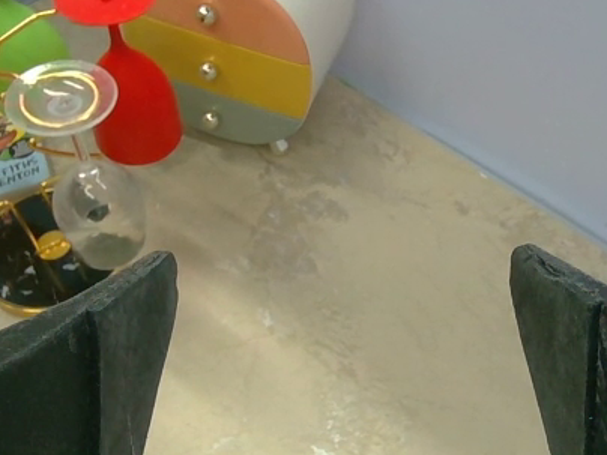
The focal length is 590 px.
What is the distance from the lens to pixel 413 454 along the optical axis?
580mm

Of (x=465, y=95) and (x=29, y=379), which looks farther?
(x=465, y=95)

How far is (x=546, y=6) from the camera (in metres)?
0.605

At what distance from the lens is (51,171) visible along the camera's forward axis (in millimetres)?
714

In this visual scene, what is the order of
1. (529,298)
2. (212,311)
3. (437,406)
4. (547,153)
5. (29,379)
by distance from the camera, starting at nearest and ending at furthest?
(29,379) → (529,298) → (437,406) → (212,311) → (547,153)

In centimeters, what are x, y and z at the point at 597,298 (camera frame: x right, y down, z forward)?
(5.3, 1.3, 10.3)

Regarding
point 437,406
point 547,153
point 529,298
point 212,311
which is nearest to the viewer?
point 529,298

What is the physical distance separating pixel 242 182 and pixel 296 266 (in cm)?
13.6

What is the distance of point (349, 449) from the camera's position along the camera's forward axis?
580 mm

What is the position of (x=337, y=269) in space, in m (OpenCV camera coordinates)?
(0.040, 0.048, 0.687)

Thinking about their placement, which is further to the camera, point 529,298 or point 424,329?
point 424,329

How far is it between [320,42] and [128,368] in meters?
0.569

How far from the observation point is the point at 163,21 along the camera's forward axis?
25.04 inches

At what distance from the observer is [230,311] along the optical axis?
2.135ft

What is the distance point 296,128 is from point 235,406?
31.5cm

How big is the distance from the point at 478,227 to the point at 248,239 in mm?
286

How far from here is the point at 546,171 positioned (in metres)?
0.745

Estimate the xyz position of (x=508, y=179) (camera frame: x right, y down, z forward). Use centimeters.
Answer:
(27.7, -6.5, 77.6)

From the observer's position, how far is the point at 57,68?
405mm

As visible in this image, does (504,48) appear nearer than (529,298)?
No

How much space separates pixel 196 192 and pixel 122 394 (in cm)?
62.8

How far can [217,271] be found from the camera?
677mm

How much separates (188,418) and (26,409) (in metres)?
0.533
